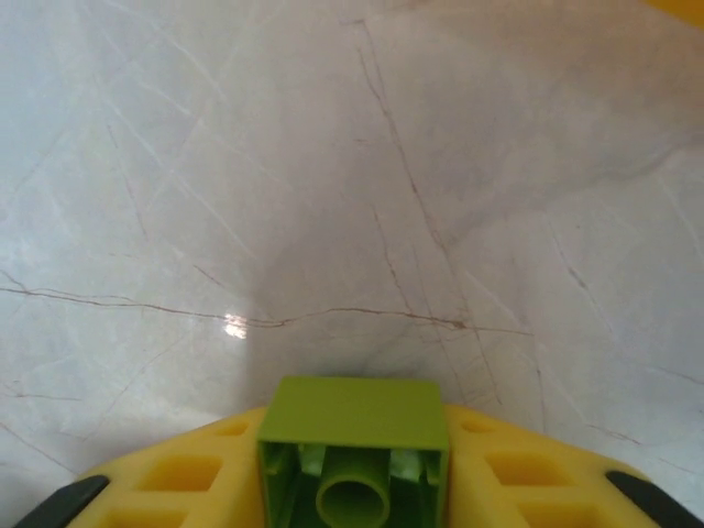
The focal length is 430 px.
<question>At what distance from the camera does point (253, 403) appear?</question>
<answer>approx. 9.8 centimeters</answer>
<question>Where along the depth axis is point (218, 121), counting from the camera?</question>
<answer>approx. 8.0 centimeters</answer>
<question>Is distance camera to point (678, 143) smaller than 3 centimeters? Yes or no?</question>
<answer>no</answer>
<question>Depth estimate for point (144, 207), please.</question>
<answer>approx. 8.7 centimeters</answer>
